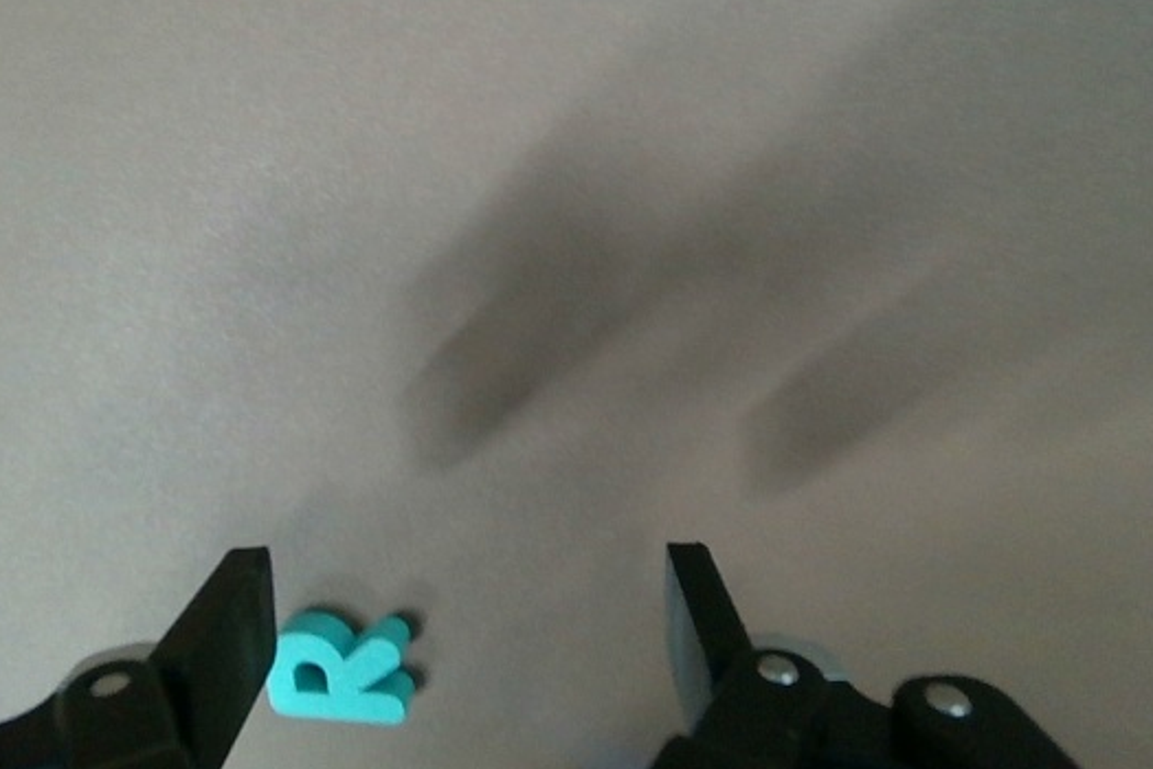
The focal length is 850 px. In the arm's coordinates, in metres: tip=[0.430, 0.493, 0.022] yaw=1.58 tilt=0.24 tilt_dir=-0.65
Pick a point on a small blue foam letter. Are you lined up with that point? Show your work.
Small blue foam letter: pixel (337, 675)
Where the gripper would land: (493, 491)
Gap right in the image ≈ -0.037 m
Gap up in the image ≈ -0.049 m
Image right, in the arm's axes = (cos(yaw), sin(yaw)) = (cos(1.58), sin(1.58)) = (-0.009, 1.000)
Image up, in the arm's axes = (-sin(yaw), cos(yaw)) = (-1.000, -0.009)
Move = gap right * image right + gap up * image up = -0.037 * (-0.009, 1.000) + (-0.049) * (-1.000, -0.009) = (0.049, -0.037) m
Target = tip + move = (0.430, 0.493) + (0.049, -0.037) = (0.479, 0.456) m
Length of the move = sqrt(0.049^2 + (-0.037)^2) = 0.061 m
Lined up (within 0.02 m)? 0.061 >= 0.02, so no
